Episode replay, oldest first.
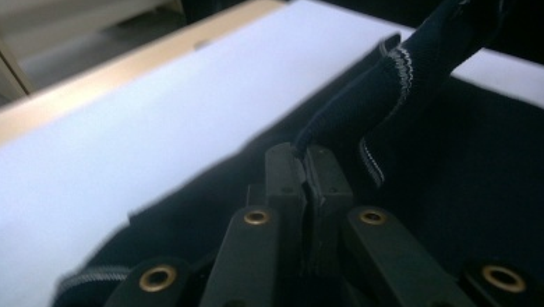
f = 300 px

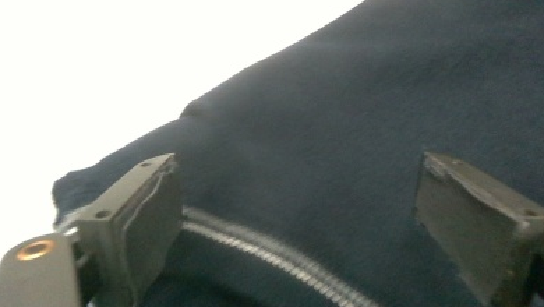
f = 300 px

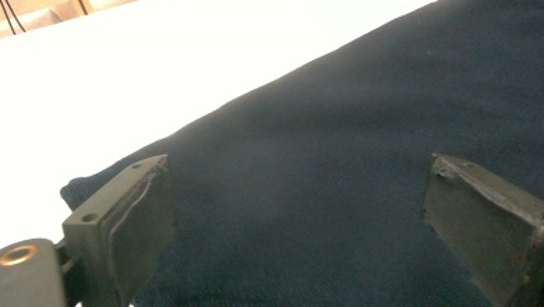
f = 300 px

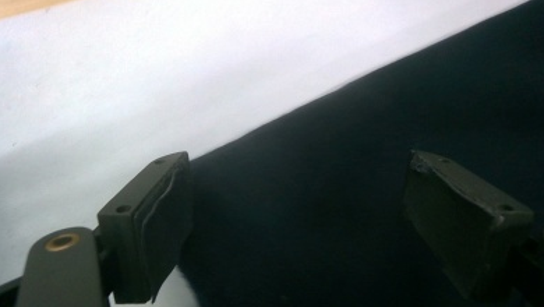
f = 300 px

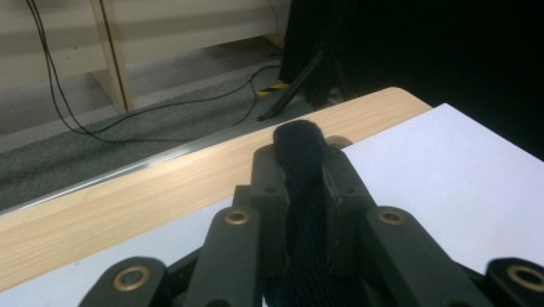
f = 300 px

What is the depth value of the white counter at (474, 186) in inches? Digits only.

15.9

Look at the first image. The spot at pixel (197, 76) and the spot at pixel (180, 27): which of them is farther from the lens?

spot at pixel (180, 27)

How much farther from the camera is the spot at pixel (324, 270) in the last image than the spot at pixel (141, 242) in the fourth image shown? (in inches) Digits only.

0.8

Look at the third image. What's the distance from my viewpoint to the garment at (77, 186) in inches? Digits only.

6.7

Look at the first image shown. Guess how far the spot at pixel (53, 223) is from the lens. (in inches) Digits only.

9.9

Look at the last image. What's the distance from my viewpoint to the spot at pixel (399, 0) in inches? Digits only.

48.3

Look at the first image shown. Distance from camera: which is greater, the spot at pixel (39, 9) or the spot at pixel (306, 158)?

spot at pixel (39, 9)

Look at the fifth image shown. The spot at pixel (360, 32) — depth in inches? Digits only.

56.2

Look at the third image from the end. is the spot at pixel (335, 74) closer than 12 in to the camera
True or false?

true

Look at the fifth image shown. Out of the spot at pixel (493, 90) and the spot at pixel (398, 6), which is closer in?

spot at pixel (493, 90)

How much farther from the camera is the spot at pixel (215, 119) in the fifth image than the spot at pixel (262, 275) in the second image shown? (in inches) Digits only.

54.5

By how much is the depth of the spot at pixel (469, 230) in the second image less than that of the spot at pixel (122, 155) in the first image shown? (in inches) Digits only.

9.1

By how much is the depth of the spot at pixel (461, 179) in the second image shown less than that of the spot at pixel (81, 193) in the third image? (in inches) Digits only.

3.4

